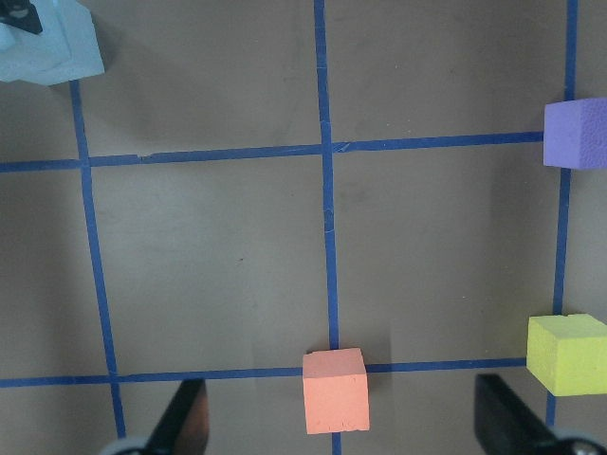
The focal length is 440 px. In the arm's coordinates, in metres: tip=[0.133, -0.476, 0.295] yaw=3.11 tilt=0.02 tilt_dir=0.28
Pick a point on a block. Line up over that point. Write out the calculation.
Block: at (336, 391)
Where the gripper would land: (323, 249)
Offset right in the picture ≈ 0.010 m
Offset up in the picture ≈ -0.128 m
Picture right, in the arm's axes = (cos(yaw), sin(yaw)) = (cos(3.11), sin(3.11)) = (-1.000, 0.032)
Picture up, in the arm's axes = (-sin(yaw), cos(yaw)) = (-0.032, -1.000)
Move = offset right × picture right + offset up × picture up = 0.010 × (-1.000, 0.032) + (-0.128) × (-0.032, -1.000) = (-0.006, 0.128) m
New position = tip + move = (0.133, -0.476) + (-0.006, 0.128) = (0.127, -0.348) m
Length of the move = √((-0.006)² + 0.128²) = 0.128 m
Lined up before moving (within 0.02 m)? 0.128 ≥ 0.02, so no
